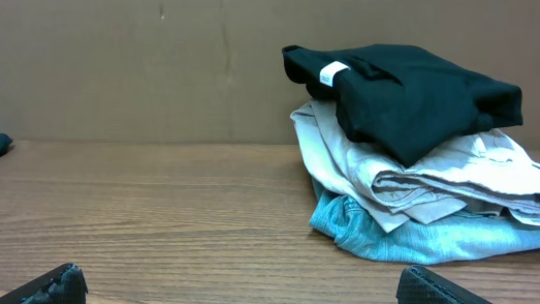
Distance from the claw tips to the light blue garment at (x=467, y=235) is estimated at 0.333 m.
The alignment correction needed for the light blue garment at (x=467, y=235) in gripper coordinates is 0.226 m to the right and 0.136 m down.
